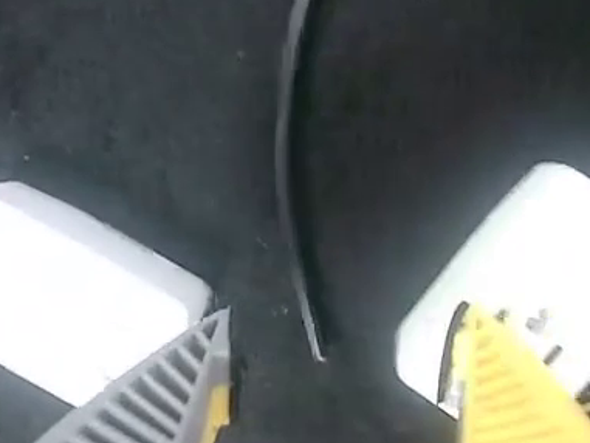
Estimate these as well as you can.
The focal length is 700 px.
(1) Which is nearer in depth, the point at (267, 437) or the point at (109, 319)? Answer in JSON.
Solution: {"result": "point at (109, 319)"}
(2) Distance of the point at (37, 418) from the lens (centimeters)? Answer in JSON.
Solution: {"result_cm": 16.6}
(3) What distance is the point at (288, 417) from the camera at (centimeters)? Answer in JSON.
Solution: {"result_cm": 15.8}
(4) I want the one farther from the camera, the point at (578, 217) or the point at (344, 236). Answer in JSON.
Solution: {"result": "point at (344, 236)"}
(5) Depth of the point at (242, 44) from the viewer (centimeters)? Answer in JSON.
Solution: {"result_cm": 14.6}
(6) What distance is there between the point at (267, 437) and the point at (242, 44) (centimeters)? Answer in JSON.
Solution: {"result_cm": 8.7}
